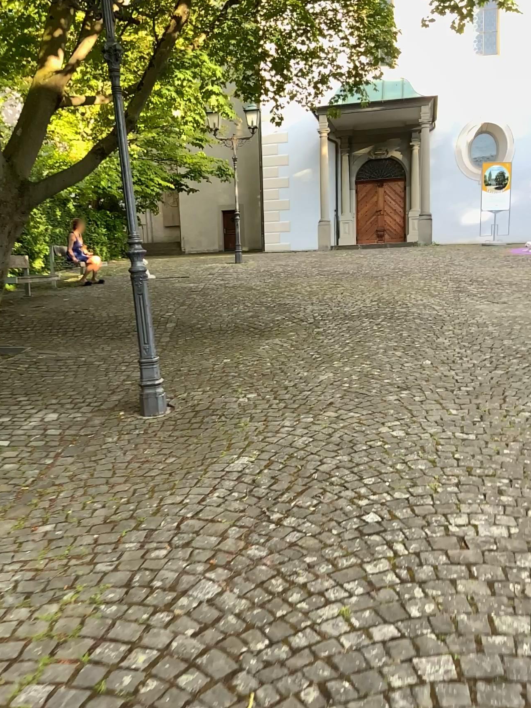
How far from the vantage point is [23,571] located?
2.53 metres

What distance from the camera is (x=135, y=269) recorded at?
4.50m

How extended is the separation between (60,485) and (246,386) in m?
1.77

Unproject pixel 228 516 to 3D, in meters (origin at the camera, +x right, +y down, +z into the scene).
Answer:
(-0.16, 0.70, 2.83)

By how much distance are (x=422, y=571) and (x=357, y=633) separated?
1.33 ft

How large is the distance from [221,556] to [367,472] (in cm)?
94

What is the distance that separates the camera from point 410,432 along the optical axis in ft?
11.9

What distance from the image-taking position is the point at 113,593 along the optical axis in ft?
7.53

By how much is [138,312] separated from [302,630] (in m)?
2.82

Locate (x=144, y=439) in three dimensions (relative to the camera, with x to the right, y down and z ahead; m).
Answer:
(-0.76, 0.53, 4.12)

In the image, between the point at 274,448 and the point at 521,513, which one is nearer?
the point at 521,513

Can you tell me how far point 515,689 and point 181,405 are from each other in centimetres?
330

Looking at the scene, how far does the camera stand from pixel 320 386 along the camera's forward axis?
4.71 m

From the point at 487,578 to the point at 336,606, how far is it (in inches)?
20.3

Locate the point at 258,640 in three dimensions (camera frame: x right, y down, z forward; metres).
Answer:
(-0.02, 0.84, 1.95)

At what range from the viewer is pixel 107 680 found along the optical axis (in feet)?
6.06

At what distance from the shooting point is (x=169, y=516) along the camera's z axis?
2906mm

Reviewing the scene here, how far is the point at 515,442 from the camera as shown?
3357 mm

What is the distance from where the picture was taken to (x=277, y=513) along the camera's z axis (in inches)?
110
